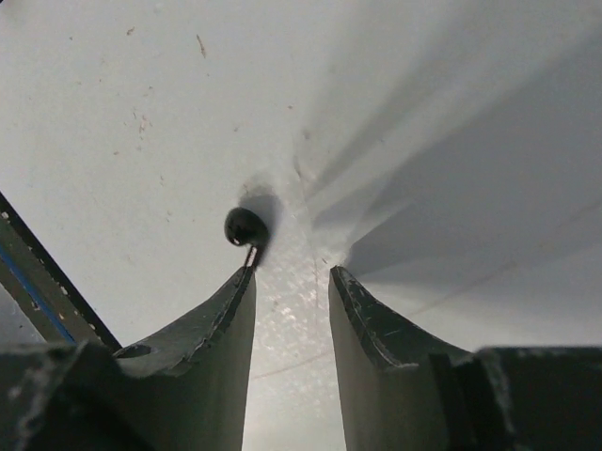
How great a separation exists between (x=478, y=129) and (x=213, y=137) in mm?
95

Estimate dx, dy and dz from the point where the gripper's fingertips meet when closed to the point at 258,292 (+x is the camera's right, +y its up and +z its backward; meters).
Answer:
(-0.016, -0.013, -0.035)

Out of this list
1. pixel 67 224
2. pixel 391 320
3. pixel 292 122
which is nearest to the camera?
pixel 391 320

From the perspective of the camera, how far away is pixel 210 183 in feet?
0.555

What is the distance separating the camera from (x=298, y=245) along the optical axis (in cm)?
15.7

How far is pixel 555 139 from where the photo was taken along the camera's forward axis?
9.6 cm

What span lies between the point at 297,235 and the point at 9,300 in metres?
0.396

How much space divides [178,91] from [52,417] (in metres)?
0.145

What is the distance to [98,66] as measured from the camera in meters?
0.176

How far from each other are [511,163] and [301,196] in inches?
2.69

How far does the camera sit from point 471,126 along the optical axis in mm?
105

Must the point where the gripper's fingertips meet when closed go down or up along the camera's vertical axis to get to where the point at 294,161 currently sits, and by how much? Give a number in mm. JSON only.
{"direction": "up", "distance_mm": 40}

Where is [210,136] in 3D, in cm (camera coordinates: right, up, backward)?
(-3.5, 3.5, -15.7)

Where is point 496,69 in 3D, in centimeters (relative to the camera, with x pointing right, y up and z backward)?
(4.6, 3.7, -9.7)

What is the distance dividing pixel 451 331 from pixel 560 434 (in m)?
0.112

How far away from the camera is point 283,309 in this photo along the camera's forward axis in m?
0.180

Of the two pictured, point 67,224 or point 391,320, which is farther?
point 67,224

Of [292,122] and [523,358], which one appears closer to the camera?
[523,358]

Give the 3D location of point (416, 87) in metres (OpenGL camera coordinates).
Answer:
(0.031, 0.037, -0.108)

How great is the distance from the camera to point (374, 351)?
7.2cm

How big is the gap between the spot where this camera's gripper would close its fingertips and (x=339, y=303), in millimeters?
40

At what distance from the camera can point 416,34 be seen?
103 mm

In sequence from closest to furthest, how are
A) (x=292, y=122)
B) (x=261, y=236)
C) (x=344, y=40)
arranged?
1. (x=344, y=40)
2. (x=292, y=122)
3. (x=261, y=236)

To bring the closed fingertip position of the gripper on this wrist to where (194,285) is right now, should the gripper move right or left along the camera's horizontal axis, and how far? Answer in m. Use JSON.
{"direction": "left", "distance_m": 0.053}

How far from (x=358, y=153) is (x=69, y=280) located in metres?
0.276

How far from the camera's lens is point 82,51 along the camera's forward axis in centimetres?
17.7

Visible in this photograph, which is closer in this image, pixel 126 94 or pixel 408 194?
pixel 408 194
